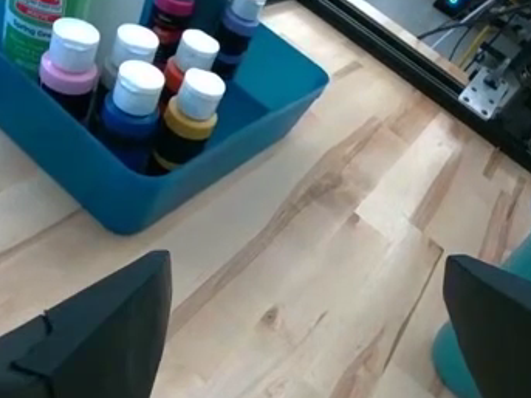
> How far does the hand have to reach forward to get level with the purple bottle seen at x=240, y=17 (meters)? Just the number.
0.376
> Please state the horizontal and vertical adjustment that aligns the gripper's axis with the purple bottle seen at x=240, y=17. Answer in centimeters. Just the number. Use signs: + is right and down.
[-3.3, -4.4]
